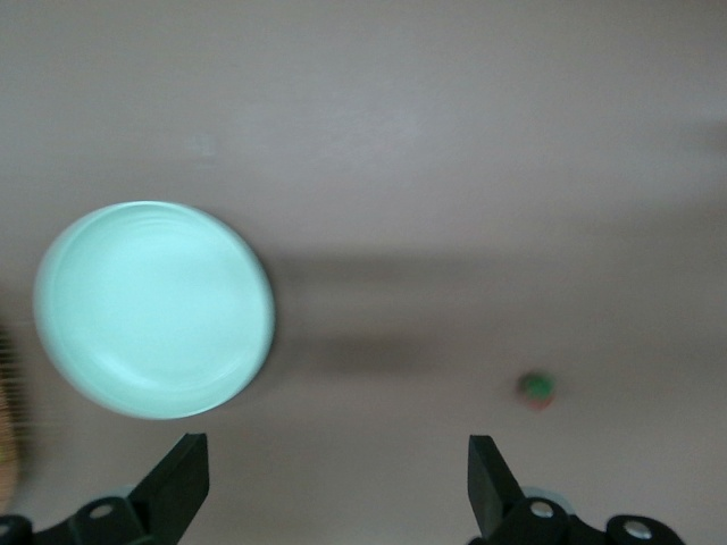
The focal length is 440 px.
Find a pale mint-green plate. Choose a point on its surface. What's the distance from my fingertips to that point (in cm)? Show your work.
Where the fingertips would meet: pixel (339, 443), depth ≈ 16.4 cm
Pale mint-green plate: pixel (155, 309), depth ≈ 40.7 cm
Forward = object depth - fingertip depth = 40.7 - 16.4 = 24.3 cm
Right of the fingertips ≈ -18.7 cm
Down from the fingertips ≈ -3.3 cm
Total distance = sqrt(forward^2 + right^2 + down^2) = sqrt(24.3^2 + (-18.7)^2 + (-3.3)^2) = 30.8 cm
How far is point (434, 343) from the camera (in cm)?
42.8
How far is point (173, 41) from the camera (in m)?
0.370
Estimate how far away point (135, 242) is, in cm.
39.4
